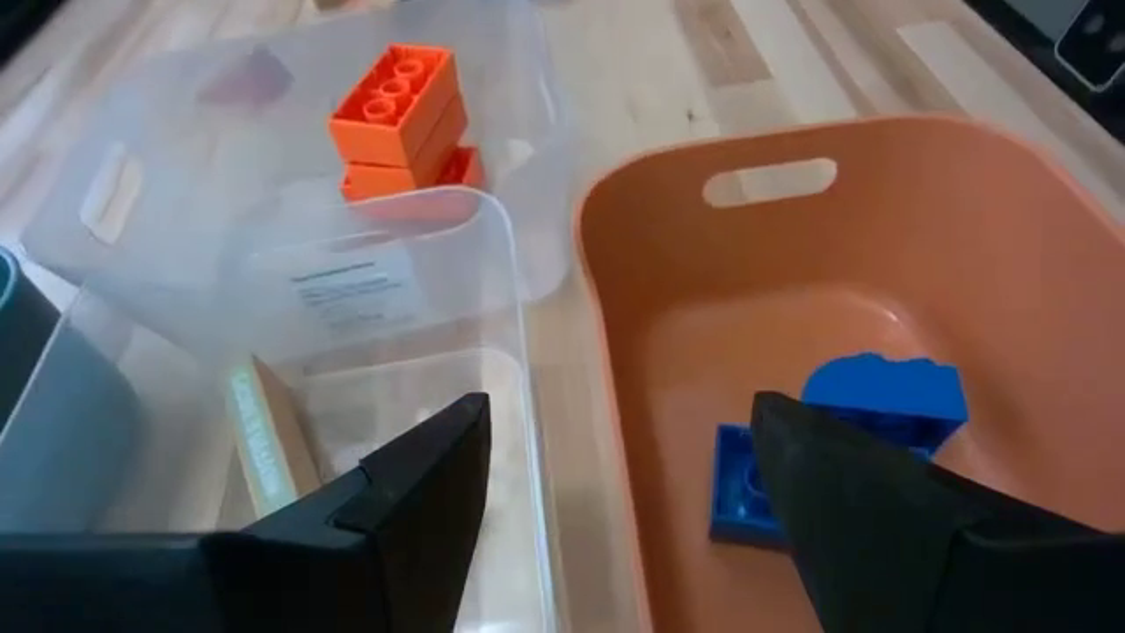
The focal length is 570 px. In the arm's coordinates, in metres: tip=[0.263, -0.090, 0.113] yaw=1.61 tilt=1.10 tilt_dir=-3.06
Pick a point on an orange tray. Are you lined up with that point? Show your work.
Orange tray: pixel (914, 280)
Spot straight below the gripper: (624, 516)
Gap right in the picture ≈ 0.117 m
Gap up in the picture ≈ 0.096 m
Picture right, in the arm's axes = (cos(yaw), sin(yaw)) = (cos(1.61), sin(1.61)) = (-0.039, 0.999)
Picture up, in the arm's axes = (-sin(yaw), cos(yaw)) = (-0.999, -0.039)
Move = gap right × picture right + gap up × picture up = 0.117 × (-0.039, 0.999) + 0.096 × (-0.999, -0.039) = (-0.100, 0.113) m
Goal = tip + move = (0.263, -0.090) + (-0.100, 0.113) = (0.163, 0.023) m
Distance to move = √((-0.100)² + 0.113²) = 0.151 m
Lined up (within 0.02 m)? 0.151 ≥ 0.02, so no
